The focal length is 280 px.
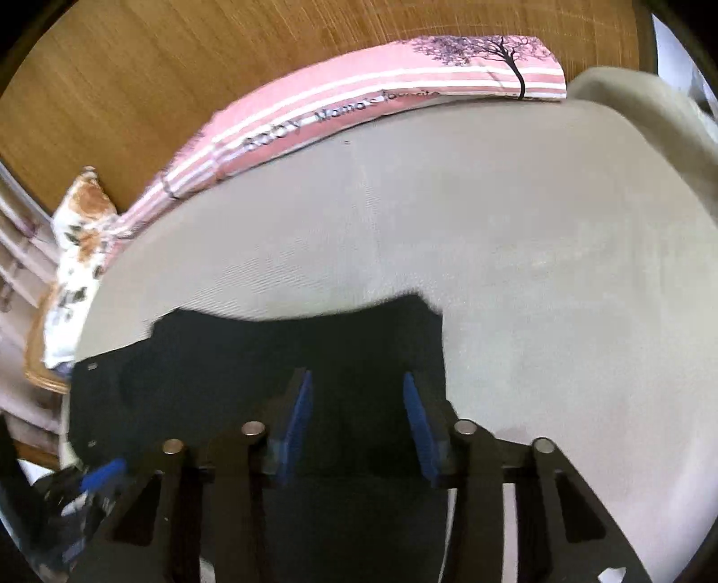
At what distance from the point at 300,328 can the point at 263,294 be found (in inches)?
2.37

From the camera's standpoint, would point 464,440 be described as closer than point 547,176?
Yes

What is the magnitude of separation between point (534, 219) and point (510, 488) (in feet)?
0.624

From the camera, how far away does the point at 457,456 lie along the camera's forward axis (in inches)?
2.71

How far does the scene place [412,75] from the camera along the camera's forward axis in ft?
0.830

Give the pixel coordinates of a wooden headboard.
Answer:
[180, 67]

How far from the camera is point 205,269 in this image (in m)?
0.287

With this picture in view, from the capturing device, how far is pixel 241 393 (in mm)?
180

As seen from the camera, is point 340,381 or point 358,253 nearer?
point 340,381

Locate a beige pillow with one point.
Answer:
(646, 103)

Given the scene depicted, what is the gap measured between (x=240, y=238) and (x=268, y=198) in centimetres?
6.3

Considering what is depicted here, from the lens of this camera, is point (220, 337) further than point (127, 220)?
No

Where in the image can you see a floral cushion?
(81, 242)

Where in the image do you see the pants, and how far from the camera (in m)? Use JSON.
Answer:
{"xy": [278, 354], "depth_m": 0.192}

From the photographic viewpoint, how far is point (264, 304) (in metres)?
0.228

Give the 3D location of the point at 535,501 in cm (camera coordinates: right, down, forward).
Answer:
(4.8, 5.3, 4.9)

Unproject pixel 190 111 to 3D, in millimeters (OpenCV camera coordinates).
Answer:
(-363, -420, 408)

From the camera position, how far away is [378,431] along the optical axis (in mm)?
140

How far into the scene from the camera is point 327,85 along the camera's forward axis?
27.4 cm

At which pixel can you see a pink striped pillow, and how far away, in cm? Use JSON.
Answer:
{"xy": [359, 103], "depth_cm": 28.4}

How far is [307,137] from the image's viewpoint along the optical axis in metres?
0.324

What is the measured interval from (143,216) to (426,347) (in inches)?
23.38
